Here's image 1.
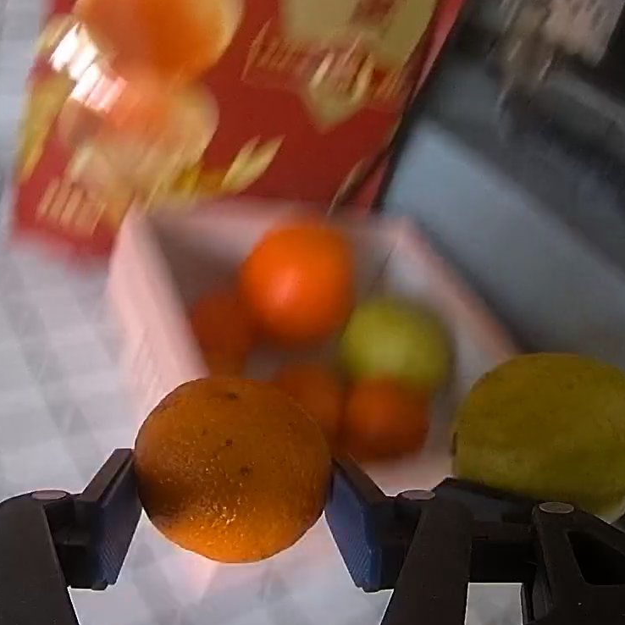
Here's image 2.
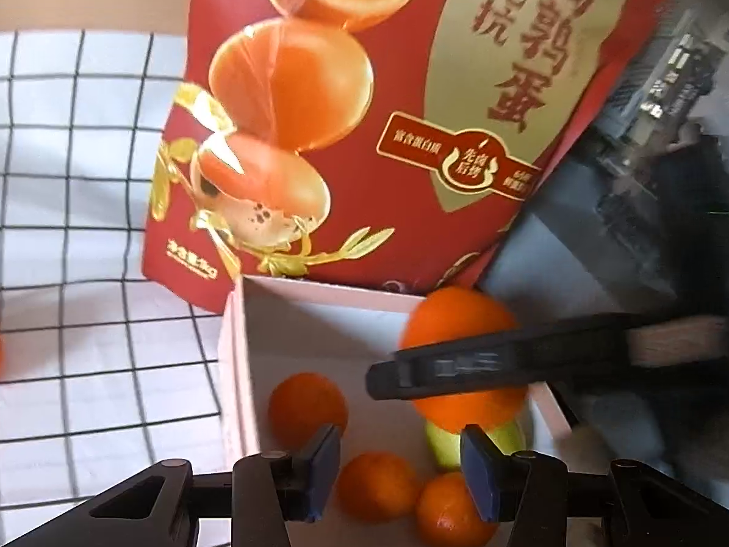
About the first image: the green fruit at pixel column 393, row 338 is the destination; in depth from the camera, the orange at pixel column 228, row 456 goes farther
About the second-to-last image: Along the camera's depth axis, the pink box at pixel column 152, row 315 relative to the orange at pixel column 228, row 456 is farther.
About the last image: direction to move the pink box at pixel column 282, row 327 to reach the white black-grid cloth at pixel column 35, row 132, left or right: left
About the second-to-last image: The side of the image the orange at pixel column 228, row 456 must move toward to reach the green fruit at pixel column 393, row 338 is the right.
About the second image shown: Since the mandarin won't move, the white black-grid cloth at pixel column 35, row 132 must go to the right in the image to meet it.
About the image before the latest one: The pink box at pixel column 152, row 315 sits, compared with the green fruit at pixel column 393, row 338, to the left in the photo.
